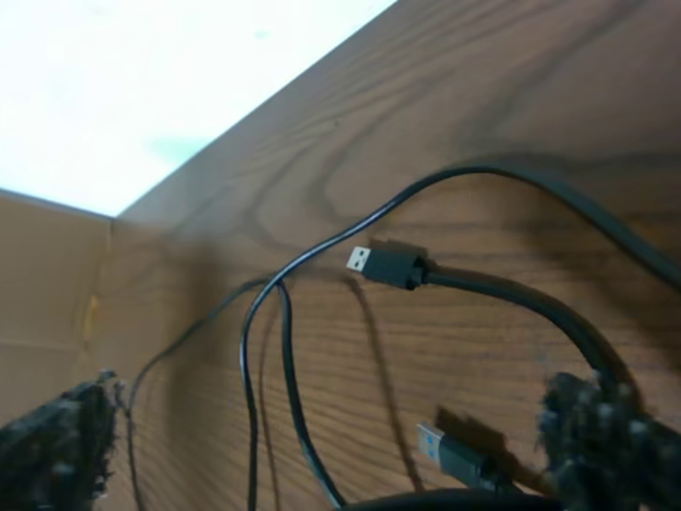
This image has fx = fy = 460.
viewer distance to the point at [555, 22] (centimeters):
17.6
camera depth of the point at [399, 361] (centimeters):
19.8
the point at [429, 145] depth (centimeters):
21.3
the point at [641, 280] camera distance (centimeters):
13.5
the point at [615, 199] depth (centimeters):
14.6
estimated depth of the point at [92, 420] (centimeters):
9.4
